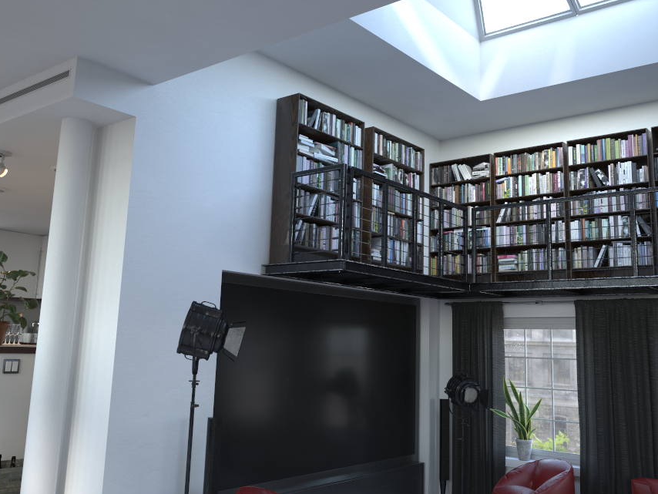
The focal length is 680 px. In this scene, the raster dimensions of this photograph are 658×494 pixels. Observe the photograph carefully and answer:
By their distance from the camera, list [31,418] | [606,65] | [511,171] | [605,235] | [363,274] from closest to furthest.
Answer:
[31,418] < [363,274] < [606,65] < [605,235] < [511,171]

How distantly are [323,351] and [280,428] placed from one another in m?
0.93

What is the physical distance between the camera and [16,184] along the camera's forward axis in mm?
7932

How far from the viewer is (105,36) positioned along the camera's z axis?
183 inches

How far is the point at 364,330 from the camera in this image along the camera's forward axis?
25.0 feet

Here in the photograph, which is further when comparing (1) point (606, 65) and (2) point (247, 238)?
(1) point (606, 65)

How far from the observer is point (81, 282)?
552 cm

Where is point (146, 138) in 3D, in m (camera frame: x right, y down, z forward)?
(-1.44, -0.86, 5.41)

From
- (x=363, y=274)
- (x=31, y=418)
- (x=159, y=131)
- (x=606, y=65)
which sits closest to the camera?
(x=31, y=418)

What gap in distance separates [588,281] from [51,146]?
17.1ft

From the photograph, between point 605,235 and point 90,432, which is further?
point 605,235

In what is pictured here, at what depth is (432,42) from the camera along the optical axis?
6740 mm

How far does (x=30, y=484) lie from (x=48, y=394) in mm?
626

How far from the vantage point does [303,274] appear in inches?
262

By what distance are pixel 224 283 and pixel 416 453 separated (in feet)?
11.9

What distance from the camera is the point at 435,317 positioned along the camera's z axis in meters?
8.58

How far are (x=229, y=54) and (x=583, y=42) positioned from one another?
12.8 feet

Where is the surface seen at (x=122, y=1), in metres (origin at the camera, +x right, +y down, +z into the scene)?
(-1.25, -1.50, 4.14)

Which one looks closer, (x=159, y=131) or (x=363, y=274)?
(x=159, y=131)

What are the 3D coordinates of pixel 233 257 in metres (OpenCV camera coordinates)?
(-0.84, 0.09, 6.04)

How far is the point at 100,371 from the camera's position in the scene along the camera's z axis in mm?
5175

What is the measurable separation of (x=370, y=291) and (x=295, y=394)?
63.5 inches

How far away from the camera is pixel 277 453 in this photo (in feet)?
21.2
